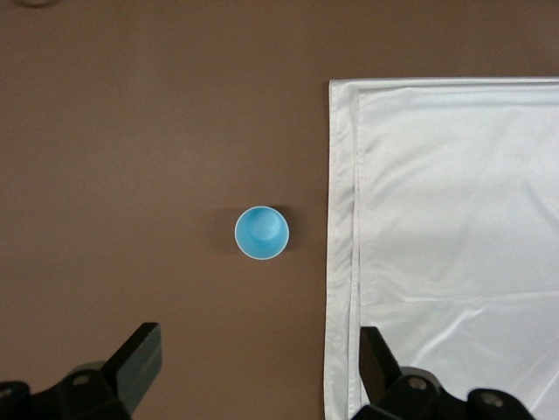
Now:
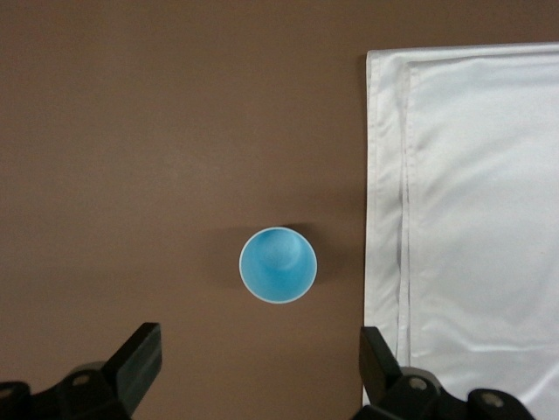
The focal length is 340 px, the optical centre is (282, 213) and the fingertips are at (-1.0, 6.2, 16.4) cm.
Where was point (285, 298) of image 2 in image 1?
[266, 255]
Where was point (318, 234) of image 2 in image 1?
[291, 212]
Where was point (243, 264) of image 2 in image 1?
[237, 234]
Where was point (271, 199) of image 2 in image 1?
[258, 186]
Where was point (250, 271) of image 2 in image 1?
[243, 238]
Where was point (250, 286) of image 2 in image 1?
[242, 248]
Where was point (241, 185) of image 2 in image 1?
[236, 176]
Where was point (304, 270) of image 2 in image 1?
[280, 237]
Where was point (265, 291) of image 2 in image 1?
[253, 252]
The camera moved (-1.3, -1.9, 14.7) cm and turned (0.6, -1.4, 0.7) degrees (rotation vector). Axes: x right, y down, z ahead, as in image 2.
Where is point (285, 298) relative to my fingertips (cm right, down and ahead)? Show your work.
Match in image 1: (266, 255)
Lens distortion: small
Without the rotation = (266, 255) rotated by (-0.6, 1.4, -0.7) degrees = (275, 259)
Shift in y = 259 − 298 = -39 px
Pixels from centre = 259 − 213 = 46 px
Depth = (focal length × move down − pixels from centre × move ahead) / shift = (340 × (-1.9) − 46 × 14.7) / (-39) = (-646 − 676.2) / (-39) = -1322.2 / (-39) = 33.9 cm
Right of the camera = (x − centre x) × depth / focal length = (285 − 282) × 33.9 / 340 = 0.3 cm
Down from the camera = (y − centre y) × depth / focal length = (298 − 213) × 33.9 / 340 = 8.5 cm
From the fingertips = (right, down, depth) − fingertips = (0.3, 8.5, 33.9) − (-1.0, 6.2, 16.4) = (1.3, 2.3, 17.5) cm
Is that point where the fingertips would close? no
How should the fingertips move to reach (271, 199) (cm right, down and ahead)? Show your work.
Match in image 1: (258, 186)
Lens distortion: small
Without the rotation = (258, 186) rotated by (-0.6, 1.4, -0.7) degrees = (266, 190)
Shift in y = 190 − 199 = -9 px, too small to triangulate
Depth ≈ 41.1 cm
Right of the camera = (x − centre x) × depth / focal length = (271 − 282) × 41.1 / 340 = -1.3 cm
Down from the camera = (y − centre y) × depth / focal length = (199 − 213) × 41.1 / 340 = -1.7 cm
From the fingertips = (right, down, depth) − fingertips = (-1.3, -1.7, 41.1) − (-1.0, 6.2, 16.4) = (-0.3, -7.9, 24.7) cm
Is that point where the fingertips would close? no
